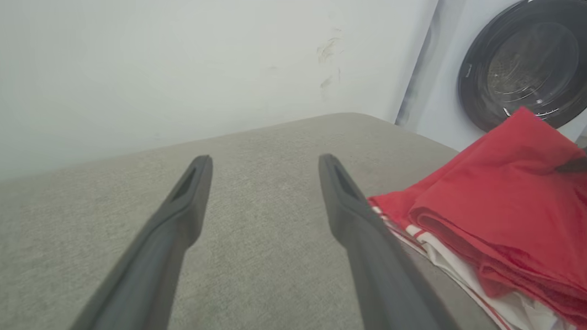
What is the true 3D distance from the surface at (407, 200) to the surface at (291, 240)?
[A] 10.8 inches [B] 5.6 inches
[B] 5.6 inches
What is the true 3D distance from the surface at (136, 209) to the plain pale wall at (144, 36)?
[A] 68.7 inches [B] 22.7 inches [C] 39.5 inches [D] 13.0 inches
[D] 13.0 inches
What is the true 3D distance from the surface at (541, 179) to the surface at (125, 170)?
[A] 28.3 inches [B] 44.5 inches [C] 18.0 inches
[C] 18.0 inches
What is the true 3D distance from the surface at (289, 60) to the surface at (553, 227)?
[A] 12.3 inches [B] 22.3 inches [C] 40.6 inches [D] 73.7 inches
[B] 22.3 inches
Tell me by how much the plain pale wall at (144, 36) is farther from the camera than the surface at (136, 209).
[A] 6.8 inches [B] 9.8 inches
[A] 6.8 inches
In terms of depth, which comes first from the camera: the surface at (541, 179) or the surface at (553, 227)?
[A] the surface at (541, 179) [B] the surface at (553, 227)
[B] the surface at (553, 227)
